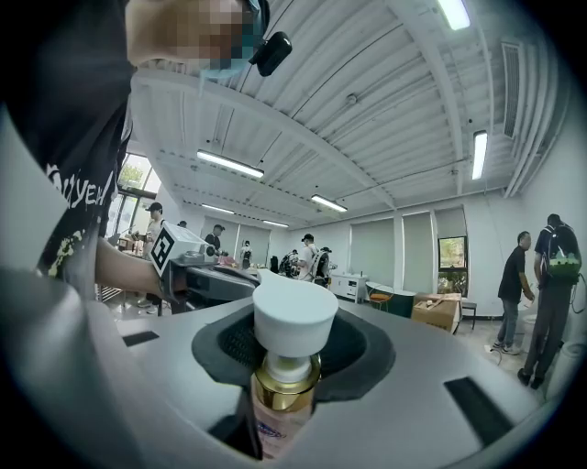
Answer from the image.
From the camera's point of view, which is nearer: pixel <209, 220> or pixel <392, 168>?
Pixel <392, 168>, by the look of it.
Of pixel <337, 136> and pixel <398, 261>, which sits deeper in the scene?
Pixel <398, 261>.
Report the point-to-point distance between pixel <368, 200> and pixel <398, 261>. [metres]
I'd say 2.01 metres.
What depth would a depth sensor at the camera report for pixel <282, 222> (metres)?
Looks like 6.14 metres.
Estimate the camera's range to pixel <403, 236>. [metres]
I'd say 3.41 metres.
In this picture, how far from the camera is pixel <368, 200> (metres)?
The depth is 3.85 metres.
Can you estimate how far pixel <337, 136> is from pixel <403, 236> (metres)?
Close to 3.34 metres.
